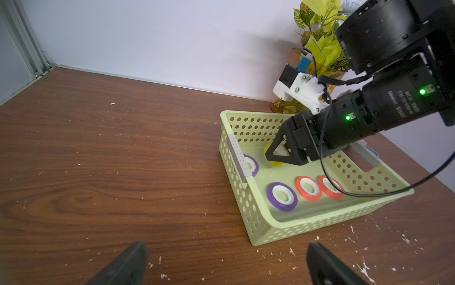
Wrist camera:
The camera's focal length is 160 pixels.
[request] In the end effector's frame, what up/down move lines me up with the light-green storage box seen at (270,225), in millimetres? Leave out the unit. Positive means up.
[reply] -47
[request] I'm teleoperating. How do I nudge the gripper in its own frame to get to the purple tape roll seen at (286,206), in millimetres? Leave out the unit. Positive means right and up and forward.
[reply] (102, -111, 146)
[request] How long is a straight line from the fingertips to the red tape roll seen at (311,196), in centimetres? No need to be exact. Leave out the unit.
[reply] 27
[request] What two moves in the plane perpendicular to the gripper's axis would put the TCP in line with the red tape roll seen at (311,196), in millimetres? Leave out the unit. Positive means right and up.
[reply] (163, -119)
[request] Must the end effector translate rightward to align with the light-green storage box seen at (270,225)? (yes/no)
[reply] yes
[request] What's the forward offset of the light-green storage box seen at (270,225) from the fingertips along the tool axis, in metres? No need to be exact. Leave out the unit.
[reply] 0.05
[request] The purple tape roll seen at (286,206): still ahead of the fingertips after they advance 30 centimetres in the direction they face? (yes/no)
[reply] no
